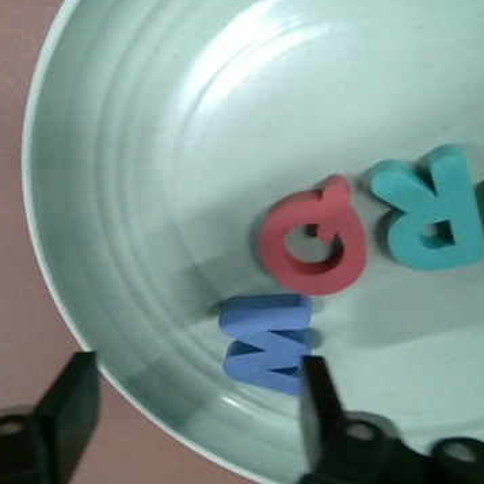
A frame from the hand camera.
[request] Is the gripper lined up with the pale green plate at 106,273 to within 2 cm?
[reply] No
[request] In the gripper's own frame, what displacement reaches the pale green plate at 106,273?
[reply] 3.3 cm left / 3.4 cm up / 2.0 cm forward
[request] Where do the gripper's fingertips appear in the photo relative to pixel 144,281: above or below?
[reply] Below
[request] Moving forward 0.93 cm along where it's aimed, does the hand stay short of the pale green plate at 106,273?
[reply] Yes
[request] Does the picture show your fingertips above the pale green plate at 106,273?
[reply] No
